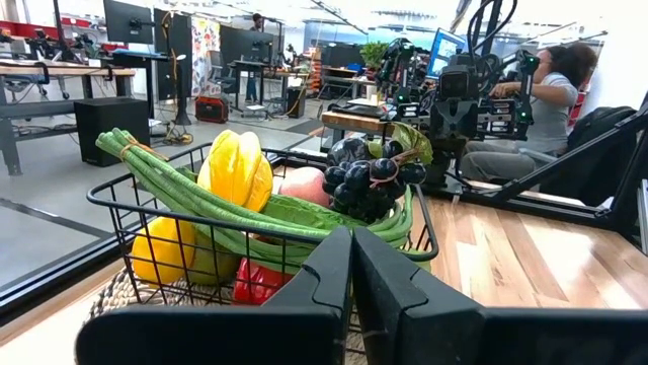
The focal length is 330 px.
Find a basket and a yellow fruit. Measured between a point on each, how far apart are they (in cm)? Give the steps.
Basket: at (167, 293), depth ≈ 34.5 cm
Yellow fruit: at (163, 229), depth ≈ 31.6 cm
Gap in the image plane ≈ 7.2 cm
Depth gap = 34.5 - 31.6 = 2.9 cm
Total distance = √(gap in the image plane² + depth gap²) = √(7.2² + 2.9²) = 7.8 cm
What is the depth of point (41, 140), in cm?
347.5
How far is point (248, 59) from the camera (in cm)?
534.6
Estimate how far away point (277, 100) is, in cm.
568.8
